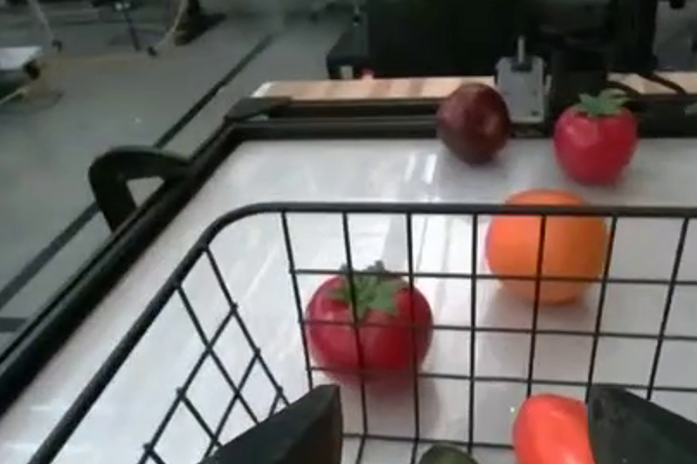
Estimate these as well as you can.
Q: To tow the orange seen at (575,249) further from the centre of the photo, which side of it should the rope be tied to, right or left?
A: right
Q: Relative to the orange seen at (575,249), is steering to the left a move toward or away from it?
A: away from
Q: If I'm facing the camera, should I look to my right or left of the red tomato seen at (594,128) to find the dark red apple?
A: right
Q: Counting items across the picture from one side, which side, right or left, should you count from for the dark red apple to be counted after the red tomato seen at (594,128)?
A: right
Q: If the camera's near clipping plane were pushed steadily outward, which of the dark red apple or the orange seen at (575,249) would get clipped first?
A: the orange
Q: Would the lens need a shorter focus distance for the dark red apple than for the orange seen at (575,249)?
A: no
